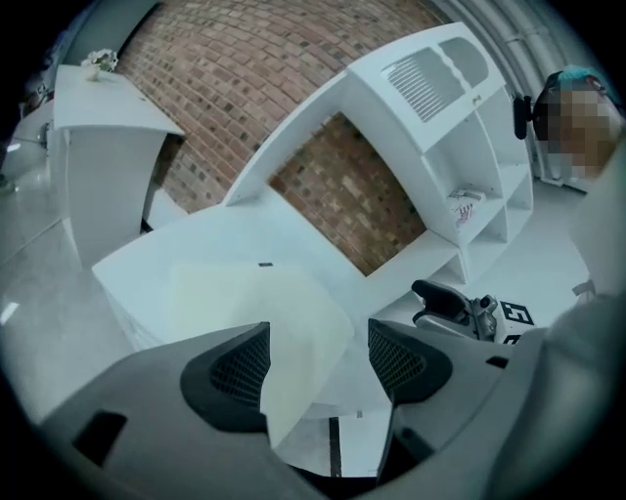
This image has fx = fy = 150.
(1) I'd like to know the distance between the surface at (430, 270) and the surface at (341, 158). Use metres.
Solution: Approximately 0.609m.
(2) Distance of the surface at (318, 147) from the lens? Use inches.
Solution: The depth is 22.4in.
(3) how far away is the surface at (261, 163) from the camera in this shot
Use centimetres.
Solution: It's roughly 38.0cm from the lens.
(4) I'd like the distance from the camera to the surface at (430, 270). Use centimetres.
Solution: The camera is 51.5cm from the surface at (430, 270).
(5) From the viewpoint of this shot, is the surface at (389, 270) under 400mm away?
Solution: No
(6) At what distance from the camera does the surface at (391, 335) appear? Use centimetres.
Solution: Roughly 6.6cm from the viewpoint.
